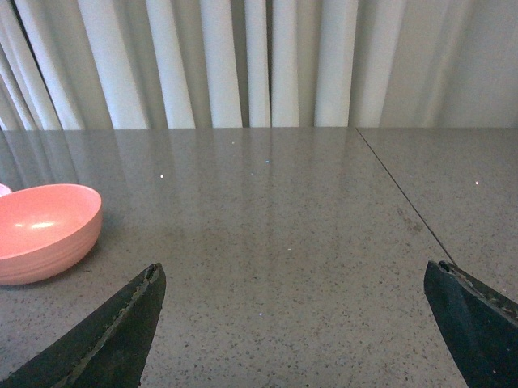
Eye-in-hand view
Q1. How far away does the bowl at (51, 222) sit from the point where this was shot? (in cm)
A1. It's 37.9 centimeters away.

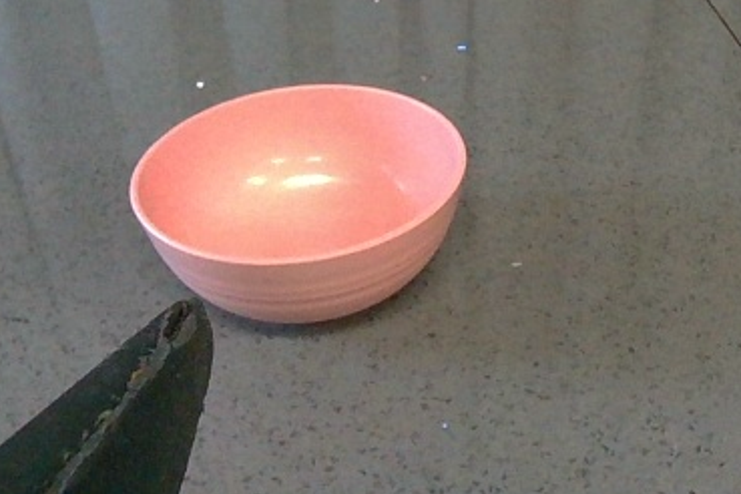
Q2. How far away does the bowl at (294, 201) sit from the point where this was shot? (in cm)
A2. It's 39.9 centimeters away.

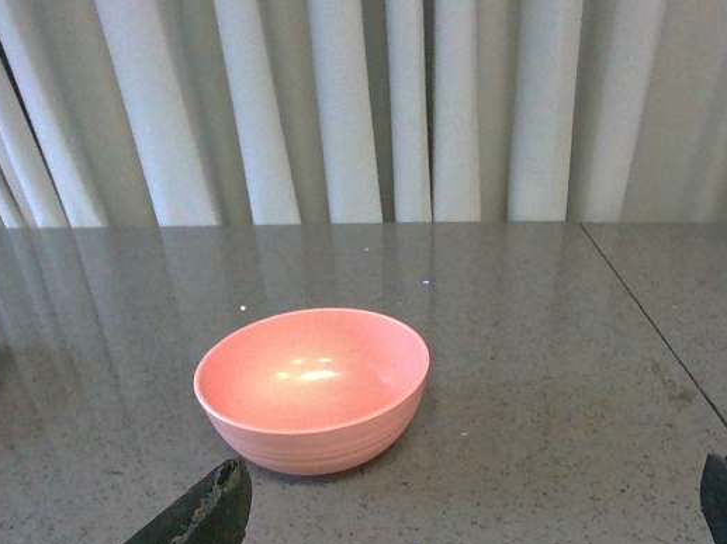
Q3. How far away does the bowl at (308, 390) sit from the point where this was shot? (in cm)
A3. It's 39.9 centimeters away.

